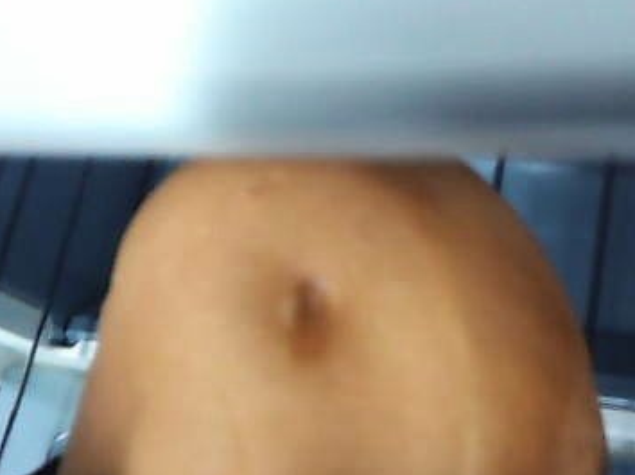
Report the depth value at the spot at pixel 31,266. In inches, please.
9.4
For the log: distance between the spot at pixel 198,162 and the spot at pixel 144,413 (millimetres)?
28
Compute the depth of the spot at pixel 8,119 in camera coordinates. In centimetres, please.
7.8
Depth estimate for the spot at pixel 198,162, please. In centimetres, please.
8.7
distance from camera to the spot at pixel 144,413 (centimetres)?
7.5
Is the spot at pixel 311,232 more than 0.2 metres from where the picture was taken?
no
